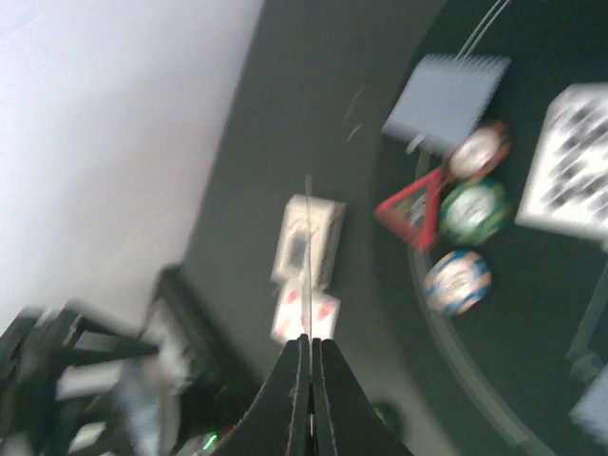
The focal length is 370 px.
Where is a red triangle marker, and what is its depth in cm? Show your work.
Position in the image: (410, 211)
Opposite edges: (405, 188), (436, 234)
Size in pixels = √((436 − 405)² + (234 − 188)²) = 55 px
Actual size ≈ 4.6 cm
Distance = focal length × actual size / size in pixels = 370 × 4.6 / 55 = 30.9 cm
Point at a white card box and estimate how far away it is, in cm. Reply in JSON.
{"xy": [290, 260], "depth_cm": 40.0}
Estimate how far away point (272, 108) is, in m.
0.494
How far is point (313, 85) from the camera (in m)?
0.436
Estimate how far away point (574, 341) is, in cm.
22.4
